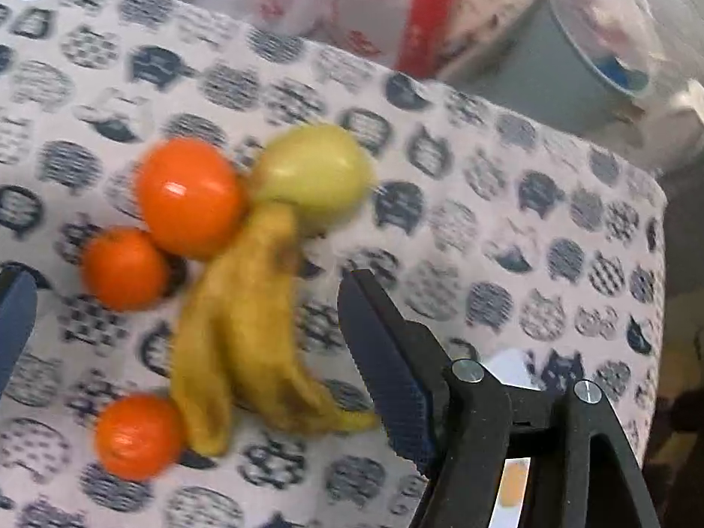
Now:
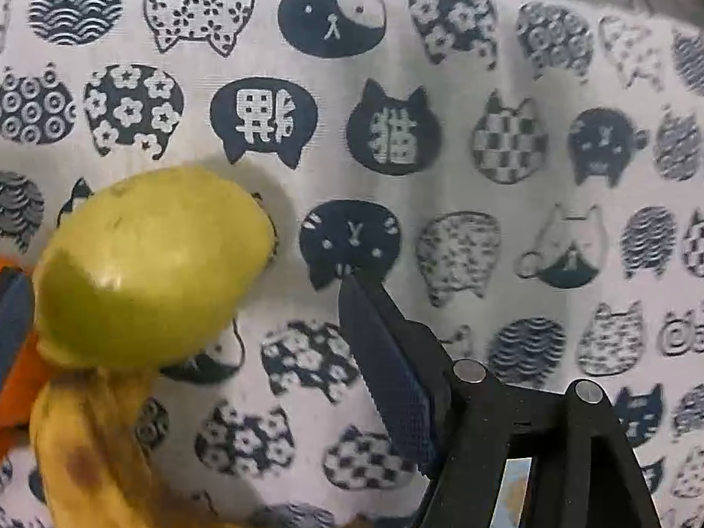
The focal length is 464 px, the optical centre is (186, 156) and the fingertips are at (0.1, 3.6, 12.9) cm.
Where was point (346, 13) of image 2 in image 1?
[416, 91]
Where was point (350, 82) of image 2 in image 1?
[412, 125]
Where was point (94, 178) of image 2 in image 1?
[262, 137]
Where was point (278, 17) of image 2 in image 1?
[382, 84]
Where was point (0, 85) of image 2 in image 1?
[210, 67]
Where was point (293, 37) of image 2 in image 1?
[388, 96]
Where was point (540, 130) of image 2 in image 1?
[503, 176]
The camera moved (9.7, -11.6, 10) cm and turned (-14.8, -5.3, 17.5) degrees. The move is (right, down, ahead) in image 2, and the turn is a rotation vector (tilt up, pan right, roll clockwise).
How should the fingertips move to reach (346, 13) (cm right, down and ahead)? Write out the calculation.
Same point in image 1: (416, 91)
Lens distortion: too large to triangulate
Depth ~ 15.5 cm
Right of the camera ~ 5.8 cm
Down from the camera ~ -5.2 cm
From the fingertips = (right, down, depth) - fingertips = (5.8, -5.2, 15.5) - (0.1, 3.6, 12.9) = (5.7, -8.8, 2.6) cm
If I closed now, would that point be between the fingertips? no
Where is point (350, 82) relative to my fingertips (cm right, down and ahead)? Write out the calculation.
Same point in image 1: (412, 125)
Lens distortion: too large to triangulate
Depth ~ 15.7 cm
Right of the camera ~ 5.8 cm
Down from the camera ~ -2.6 cm
From the fingertips = (right, down, depth) - fingertips = (5.8, -2.6, 15.7) - (0.1, 3.6, 12.9) = (5.7, -6.2, 2.8) cm
If I closed now, would that point be between the fingertips? no
